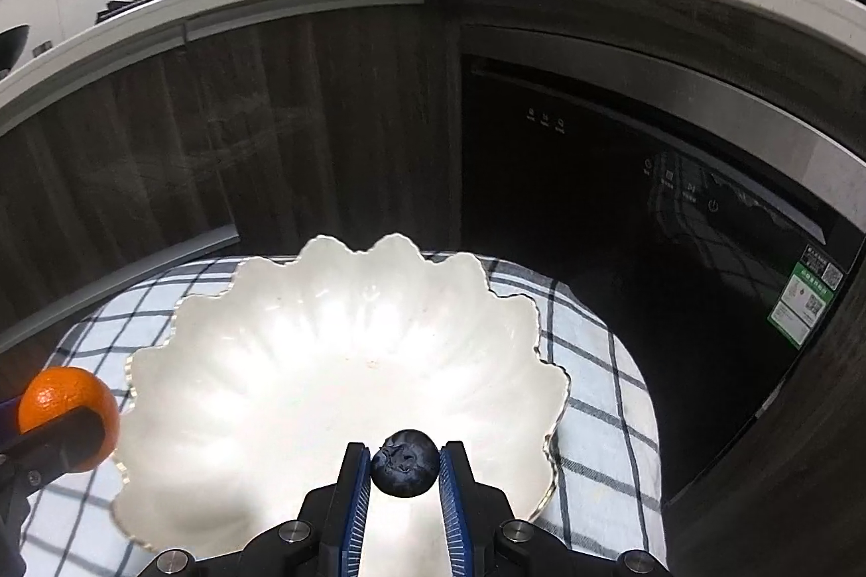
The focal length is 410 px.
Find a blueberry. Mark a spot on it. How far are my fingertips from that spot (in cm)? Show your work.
Where the fingertips would meet: pixel (407, 458), depth ≈ 12.9 cm
Blueberry: pixel (406, 463), depth ≈ 11.3 cm
Forward = object depth - fingertip depth = 11.3 - 12.9 = -1.6 cm
Right of the fingertips ≈ 0.0 cm
Down from the fingertips ≈ -0.3 cm
Total distance = √(forward² + right² + down²) = √((-1.6)² + 0.0² + (-0.3)²) = 1.6 cm
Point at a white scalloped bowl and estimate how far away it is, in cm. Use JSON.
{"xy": [333, 346], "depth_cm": 32.3}
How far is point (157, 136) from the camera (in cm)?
45.0
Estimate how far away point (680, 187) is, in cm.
30.6
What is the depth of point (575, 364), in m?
0.30
